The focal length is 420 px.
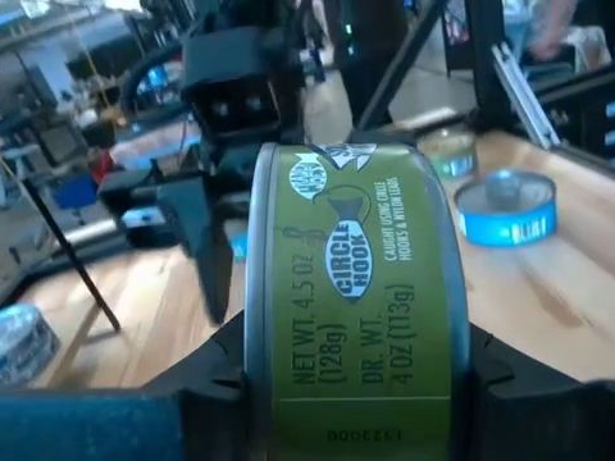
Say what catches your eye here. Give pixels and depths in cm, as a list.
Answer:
- green-labelled tin [349, 295]: 6.9 cm

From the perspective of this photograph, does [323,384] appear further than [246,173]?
No

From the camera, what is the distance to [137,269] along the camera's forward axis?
0.55 m

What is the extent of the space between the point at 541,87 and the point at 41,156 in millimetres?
4065

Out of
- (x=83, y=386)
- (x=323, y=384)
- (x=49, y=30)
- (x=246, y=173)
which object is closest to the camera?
(x=323, y=384)

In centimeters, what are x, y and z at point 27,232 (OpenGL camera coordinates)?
(-233.5, -1.6, -341.2)

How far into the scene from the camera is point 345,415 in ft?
0.22

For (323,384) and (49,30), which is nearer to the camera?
(323,384)

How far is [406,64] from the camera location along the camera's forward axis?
0.56 meters

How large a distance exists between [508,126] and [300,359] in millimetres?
625

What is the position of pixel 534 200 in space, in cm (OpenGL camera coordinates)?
(19.7, 2.6, -35.9)

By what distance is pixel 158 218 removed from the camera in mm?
250

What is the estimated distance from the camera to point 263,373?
2.57 inches

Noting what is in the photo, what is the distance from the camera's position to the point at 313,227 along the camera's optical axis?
0.246ft

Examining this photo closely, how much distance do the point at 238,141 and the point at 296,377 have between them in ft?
0.63

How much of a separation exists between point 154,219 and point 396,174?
0.662ft

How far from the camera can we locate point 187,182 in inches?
8.86

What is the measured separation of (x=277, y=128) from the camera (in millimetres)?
237
